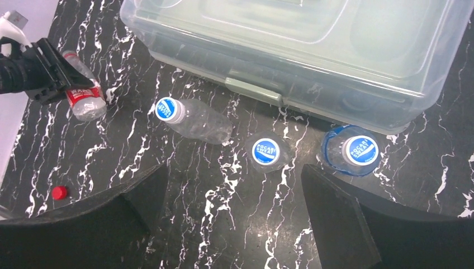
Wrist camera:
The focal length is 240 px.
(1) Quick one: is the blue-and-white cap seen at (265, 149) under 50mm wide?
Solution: yes
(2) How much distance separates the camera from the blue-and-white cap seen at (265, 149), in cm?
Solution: 26.5cm
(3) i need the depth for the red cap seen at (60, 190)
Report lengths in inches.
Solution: 22.6in
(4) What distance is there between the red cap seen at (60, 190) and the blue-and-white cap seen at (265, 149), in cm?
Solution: 56.4cm
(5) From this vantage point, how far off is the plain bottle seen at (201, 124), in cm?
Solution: 34.7cm
